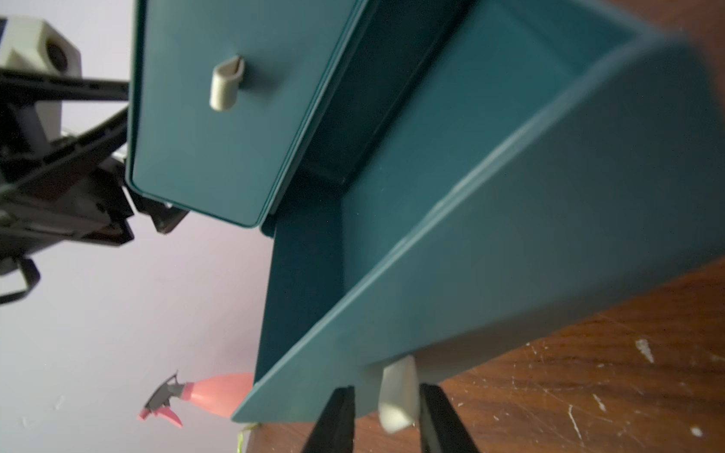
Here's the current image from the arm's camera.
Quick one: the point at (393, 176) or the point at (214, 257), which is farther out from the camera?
point at (214, 257)
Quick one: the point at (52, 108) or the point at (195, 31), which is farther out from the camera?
point at (52, 108)
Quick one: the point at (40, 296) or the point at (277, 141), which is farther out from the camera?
point at (40, 296)
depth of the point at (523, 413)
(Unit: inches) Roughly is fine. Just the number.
6
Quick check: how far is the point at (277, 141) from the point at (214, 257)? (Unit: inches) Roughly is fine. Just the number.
27
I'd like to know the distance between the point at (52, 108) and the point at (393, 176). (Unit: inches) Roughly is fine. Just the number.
8
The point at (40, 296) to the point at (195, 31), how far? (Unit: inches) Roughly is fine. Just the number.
30
